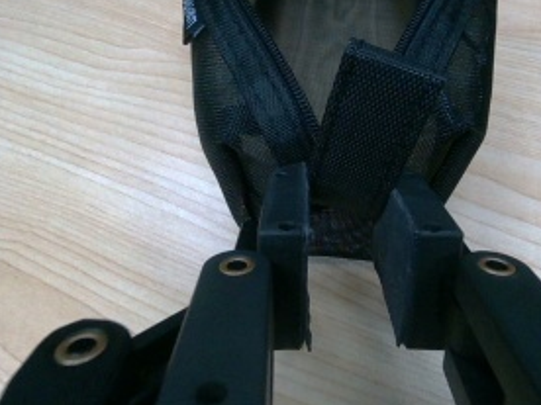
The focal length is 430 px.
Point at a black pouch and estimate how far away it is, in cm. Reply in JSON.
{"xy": [298, 53], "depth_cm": 21.1}
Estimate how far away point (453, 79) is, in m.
0.09
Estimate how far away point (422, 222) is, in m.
0.07
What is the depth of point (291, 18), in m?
0.23
